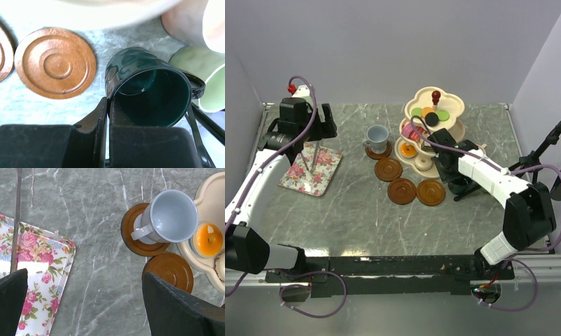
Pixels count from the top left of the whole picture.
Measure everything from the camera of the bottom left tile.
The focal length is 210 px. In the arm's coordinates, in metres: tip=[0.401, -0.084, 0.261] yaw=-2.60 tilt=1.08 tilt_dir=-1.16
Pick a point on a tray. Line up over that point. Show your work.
Tray: at (38, 281)
Going straight down, the gripper lands at: (61, 283)
Gap right in the image ≈ -0.040 m
Gap up in the image ≈ 0.003 m
Image right, in the arm's axes = (cos(yaw), sin(yaw)) = (cos(-2.60), sin(-2.60)) = (-0.857, -0.516)
Image up, in the arm's axes = (-sin(yaw), cos(yaw)) = (0.516, -0.857)
Move = gap right × image right + gap up × image up = -0.040 × (-0.857, -0.516) + 0.003 × (0.516, -0.857) = (0.036, 0.018) m
Target = tip + move = (0.401, -0.084) + (0.036, 0.018) = (0.437, -0.066) m
Distance to move = √(0.036² + 0.018²) = 0.040 m
Lined up before moving (within 0.02 m)? 0.040 ≥ 0.02, so no
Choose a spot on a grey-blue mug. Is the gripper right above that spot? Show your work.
Grey-blue mug: at (170, 216)
Going straight down, the gripper lands at: (61, 283)
Gap right in the image ≈ 0.187 m
Gap up in the image ≈ 0.119 m
Image right, in the arm's axes = (cos(yaw), sin(yaw)) = (cos(-2.60), sin(-2.60)) = (-0.857, -0.516)
Image up, in the arm's axes = (-sin(yaw), cos(yaw)) = (0.516, -0.857)
Move = gap right × image right + gap up × image up = 0.187 × (-0.857, -0.516) + 0.119 × (0.516, -0.857) = (-0.099, -0.198) m
Target = tip + move = (0.401, -0.084) + (-0.099, -0.198) = (0.302, -0.282) m
Distance to move = √((-0.099)² + (-0.198)²) = 0.221 m
Lined up (within 0.02 m)? 0.221 ≥ 0.02, so no
